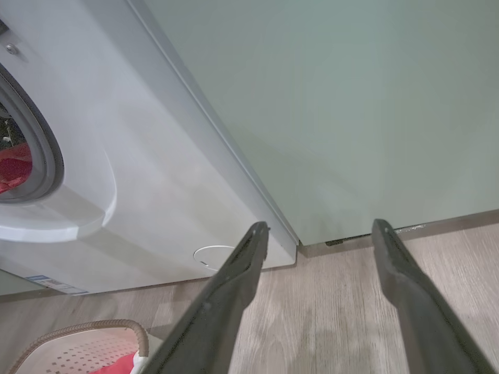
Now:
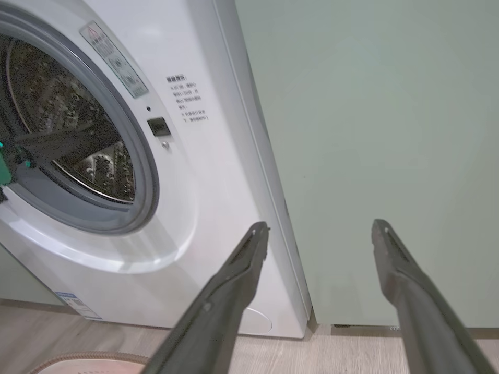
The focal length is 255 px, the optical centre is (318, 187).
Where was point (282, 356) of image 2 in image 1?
[277, 285]
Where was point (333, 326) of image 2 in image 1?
[326, 245]
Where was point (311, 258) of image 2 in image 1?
[268, 170]
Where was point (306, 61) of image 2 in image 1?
out of view
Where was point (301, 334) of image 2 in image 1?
[292, 260]
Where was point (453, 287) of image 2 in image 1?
[450, 170]
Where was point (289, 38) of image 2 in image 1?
out of view
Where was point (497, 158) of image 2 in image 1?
out of view
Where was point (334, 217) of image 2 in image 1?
[276, 102]
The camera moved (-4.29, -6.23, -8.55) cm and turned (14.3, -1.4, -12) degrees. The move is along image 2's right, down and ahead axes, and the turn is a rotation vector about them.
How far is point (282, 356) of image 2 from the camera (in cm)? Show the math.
Match in image 1: (277, 285)
Lens distortion: small
Corrected for the turn = (277, 285) rotated by (-14.3, 1.4, 12) degrees = (249, 354)
Disparity in x = 249 - 282 = -33 px
Pixels from centre = 249 - 318 = -69 px
Depth = (focal length * move right - pixels from centre * move ahead) / disparity = (255 * (-4.29) - (-69) * (-8.55)) / (-33) = (-1093.95 - 589.95) / (-33) = -1683.9 / (-33) = 51.0 cm
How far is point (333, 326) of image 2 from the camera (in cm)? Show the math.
Match in image 1: (326, 245)
Lens distortion: small
Corrected for the turn = (326, 245) rotated by (-14.3, 1.4, 12) degrees = (313, 318)
Disparity in x = 313 - 333 = -20 px
Pixels from centre = 313 - 318 = -5 px
Depth = (focal length * move right - pixels from centre * move ahead) / disparity = (255 * (-4.29) - (-5) * (-8.55)) / (-20) = (-1093.95 - 42.75) / (-20) = -1136.7 / (-20) = 56.8 cm
